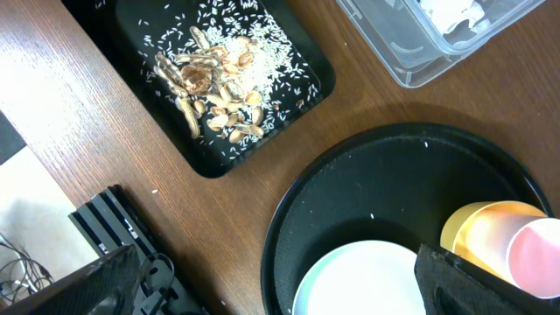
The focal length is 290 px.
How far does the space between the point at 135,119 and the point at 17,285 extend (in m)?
1.413

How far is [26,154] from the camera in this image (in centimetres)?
116.7

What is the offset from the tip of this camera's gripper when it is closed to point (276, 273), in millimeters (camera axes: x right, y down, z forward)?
(-4, 111, 263)

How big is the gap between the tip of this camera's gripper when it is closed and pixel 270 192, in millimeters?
260

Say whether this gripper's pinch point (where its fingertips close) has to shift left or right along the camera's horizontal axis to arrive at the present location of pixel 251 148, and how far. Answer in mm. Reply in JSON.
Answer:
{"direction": "left", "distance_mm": 34}

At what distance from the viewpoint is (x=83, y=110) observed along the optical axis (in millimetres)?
345

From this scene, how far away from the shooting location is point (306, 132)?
0.351 metres

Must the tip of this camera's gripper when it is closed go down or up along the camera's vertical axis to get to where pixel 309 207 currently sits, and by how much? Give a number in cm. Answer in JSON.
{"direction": "down", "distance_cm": 2.8}

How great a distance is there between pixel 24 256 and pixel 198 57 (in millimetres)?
1414

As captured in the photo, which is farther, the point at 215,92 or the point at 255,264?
the point at 255,264

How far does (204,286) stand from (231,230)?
81 millimetres

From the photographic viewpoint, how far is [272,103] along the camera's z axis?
1.132 feet

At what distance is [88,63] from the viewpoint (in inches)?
13.46

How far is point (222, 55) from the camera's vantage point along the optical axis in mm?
339

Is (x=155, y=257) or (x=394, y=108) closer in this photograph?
(x=155, y=257)

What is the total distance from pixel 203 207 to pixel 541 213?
15.27 inches

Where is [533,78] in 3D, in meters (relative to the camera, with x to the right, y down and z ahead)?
(0.316, -0.101, 0.352)

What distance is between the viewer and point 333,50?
346 millimetres

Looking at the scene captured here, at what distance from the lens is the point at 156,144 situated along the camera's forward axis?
0.349m

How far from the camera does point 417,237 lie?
0.358m

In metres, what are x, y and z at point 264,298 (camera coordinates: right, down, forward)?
(-0.020, 0.171, 0.345)

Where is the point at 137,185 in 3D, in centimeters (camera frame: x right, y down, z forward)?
(-17.8, 3.3, 35.2)

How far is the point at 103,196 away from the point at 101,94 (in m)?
0.123

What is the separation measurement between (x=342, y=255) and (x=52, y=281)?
1.413 m
